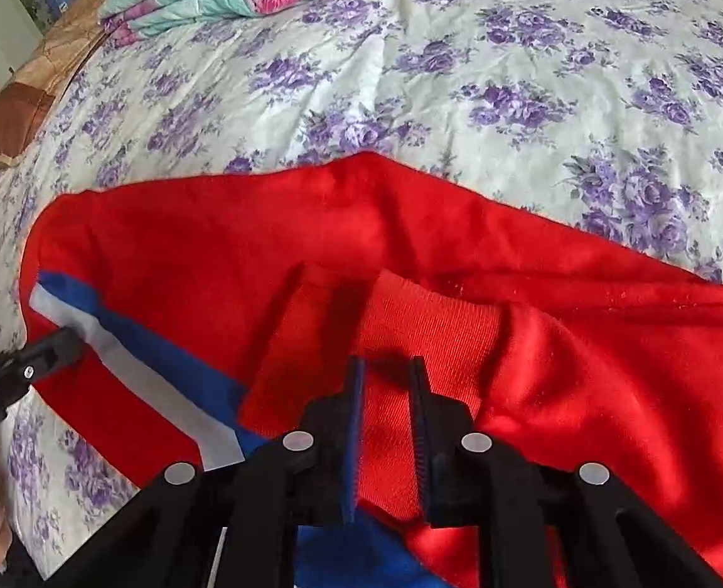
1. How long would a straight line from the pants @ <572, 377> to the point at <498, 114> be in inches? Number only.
6.0
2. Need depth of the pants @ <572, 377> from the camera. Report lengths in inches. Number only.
4.4
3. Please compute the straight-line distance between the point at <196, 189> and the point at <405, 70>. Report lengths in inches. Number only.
6.0
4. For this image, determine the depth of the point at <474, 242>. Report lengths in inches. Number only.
6.1
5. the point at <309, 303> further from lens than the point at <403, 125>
No.
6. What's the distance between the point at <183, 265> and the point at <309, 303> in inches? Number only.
2.8
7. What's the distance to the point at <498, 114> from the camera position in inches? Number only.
7.5
